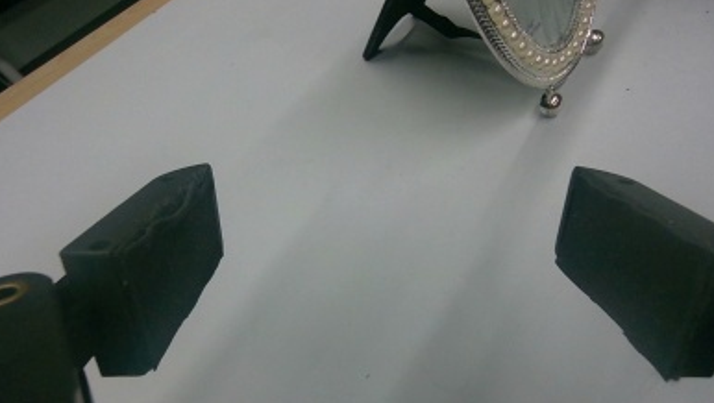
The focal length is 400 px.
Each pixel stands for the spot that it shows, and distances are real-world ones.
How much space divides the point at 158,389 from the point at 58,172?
17.7cm

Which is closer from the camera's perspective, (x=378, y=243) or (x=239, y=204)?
(x=378, y=243)

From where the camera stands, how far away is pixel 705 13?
223 millimetres

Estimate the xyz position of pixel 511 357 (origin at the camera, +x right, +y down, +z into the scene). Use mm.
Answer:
(54, 55, 140)

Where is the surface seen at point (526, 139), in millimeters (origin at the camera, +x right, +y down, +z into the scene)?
(83, -31, 196)

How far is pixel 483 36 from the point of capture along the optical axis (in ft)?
0.544

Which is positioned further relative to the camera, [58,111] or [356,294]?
[58,111]

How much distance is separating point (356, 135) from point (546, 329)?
0.440ft

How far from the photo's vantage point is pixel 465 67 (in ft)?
0.784

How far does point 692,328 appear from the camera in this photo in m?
0.062

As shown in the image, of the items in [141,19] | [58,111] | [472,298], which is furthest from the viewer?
[141,19]

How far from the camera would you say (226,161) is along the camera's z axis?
232mm

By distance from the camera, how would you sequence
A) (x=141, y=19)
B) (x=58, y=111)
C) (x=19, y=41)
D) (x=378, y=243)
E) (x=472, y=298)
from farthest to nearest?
(x=19, y=41)
(x=141, y=19)
(x=58, y=111)
(x=378, y=243)
(x=472, y=298)

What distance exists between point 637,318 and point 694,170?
13.7 centimetres

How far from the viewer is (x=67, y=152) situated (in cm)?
27.1

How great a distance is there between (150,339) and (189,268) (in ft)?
0.053

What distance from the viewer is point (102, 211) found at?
22.8cm

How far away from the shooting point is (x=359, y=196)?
0.197 meters

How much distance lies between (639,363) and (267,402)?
0.130 m

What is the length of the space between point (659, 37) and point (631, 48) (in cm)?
1.7

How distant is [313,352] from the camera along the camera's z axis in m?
0.156

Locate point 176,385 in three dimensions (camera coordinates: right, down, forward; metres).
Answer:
(-0.071, 0.073, 0.159)
